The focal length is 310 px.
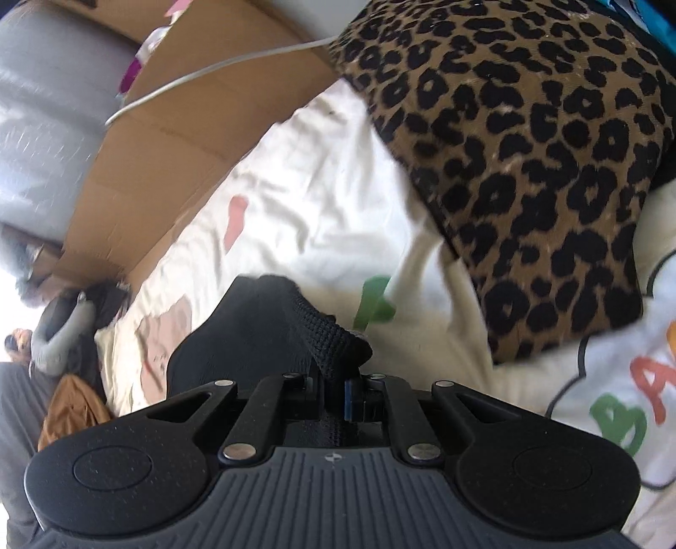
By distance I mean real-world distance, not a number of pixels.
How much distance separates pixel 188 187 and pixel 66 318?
59.1cm

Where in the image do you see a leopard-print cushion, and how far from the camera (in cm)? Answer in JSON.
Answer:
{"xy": [533, 168], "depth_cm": 13.0}

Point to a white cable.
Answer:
(203,72)

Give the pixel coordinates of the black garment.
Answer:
[261,324]

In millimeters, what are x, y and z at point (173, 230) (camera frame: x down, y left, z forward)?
(-117, 332, 583)

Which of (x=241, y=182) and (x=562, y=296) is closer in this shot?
(x=562, y=296)

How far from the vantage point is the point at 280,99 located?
0.364 m

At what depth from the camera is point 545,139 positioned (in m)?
0.121

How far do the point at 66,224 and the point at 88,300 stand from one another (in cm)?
24.7

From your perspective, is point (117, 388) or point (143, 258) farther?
point (143, 258)

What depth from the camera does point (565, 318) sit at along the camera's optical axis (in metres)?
0.124

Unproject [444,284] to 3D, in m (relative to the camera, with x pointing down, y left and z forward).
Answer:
(-0.002, -0.067, 0.184)

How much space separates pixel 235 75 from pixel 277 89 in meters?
0.061

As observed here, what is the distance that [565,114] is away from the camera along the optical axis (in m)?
0.112

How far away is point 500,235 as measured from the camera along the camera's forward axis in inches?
6.10

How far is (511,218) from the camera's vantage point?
5.81 inches

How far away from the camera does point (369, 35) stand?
19.0 centimetres

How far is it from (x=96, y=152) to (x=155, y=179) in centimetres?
12.8

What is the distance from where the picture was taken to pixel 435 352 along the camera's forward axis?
0.603 feet

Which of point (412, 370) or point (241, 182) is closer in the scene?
point (412, 370)
